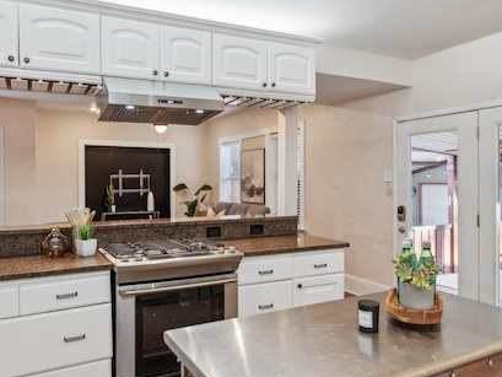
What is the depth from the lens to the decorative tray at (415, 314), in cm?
153.2
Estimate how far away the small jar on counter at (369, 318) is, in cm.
150.3
